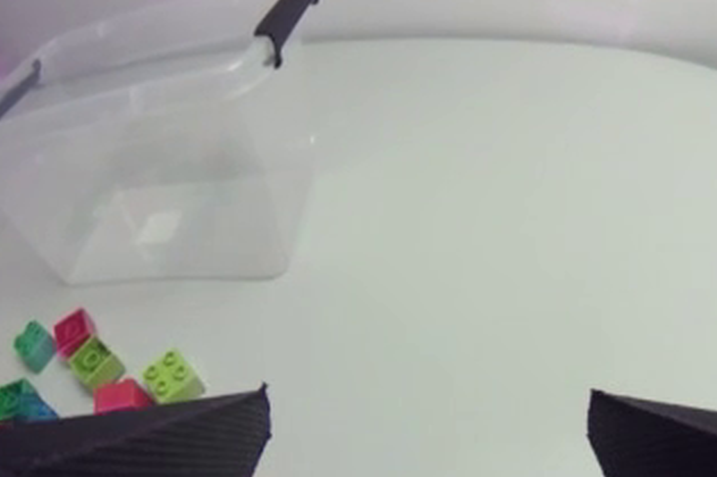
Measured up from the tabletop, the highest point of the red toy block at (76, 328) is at 0.022 m.
